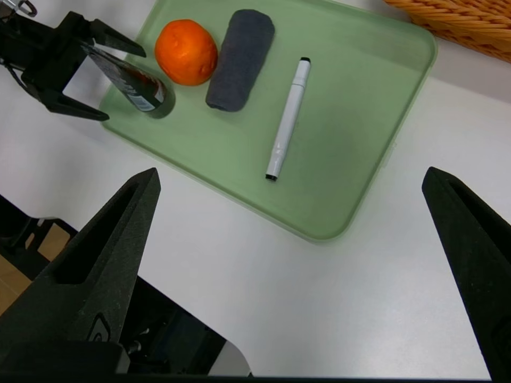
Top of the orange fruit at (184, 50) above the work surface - 3.0 inches
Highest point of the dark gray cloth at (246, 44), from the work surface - 2.0 inches
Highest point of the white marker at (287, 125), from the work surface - 0.7 inches
